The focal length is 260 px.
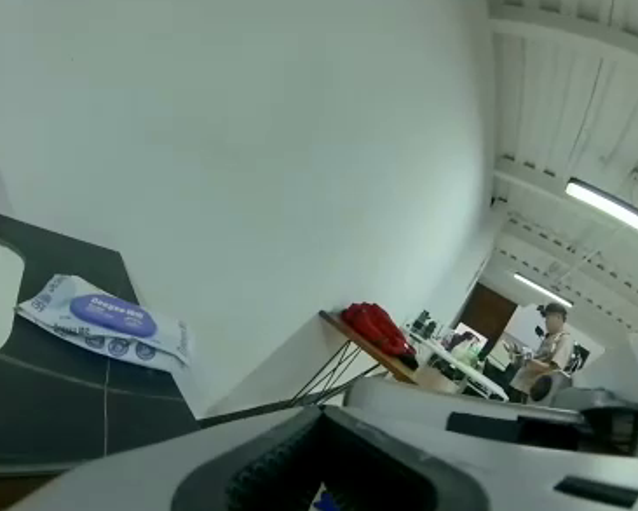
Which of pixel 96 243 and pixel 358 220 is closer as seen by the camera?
pixel 96 243

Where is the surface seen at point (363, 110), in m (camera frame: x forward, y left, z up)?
(0.874, -0.156, 0.513)

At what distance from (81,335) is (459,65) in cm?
184.1

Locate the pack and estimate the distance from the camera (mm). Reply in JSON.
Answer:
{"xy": [103, 321], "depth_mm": 251}

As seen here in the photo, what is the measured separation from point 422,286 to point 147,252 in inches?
88.23

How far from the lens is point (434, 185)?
159.4cm

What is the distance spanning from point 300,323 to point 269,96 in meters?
0.893

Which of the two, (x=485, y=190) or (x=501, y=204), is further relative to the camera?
(x=501, y=204)

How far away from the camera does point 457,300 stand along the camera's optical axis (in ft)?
10.855

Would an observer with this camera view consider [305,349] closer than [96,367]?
No

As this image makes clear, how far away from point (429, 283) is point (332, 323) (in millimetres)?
1592

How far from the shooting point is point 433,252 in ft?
6.878

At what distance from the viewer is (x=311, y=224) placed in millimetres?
934

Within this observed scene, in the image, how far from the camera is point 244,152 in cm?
64.2

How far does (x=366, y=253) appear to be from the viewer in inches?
51.92

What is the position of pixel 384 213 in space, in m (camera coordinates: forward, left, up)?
(1.275, -0.321, 0.209)

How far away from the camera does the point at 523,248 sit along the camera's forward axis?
12.167 ft

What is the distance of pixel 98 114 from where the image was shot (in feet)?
1.236
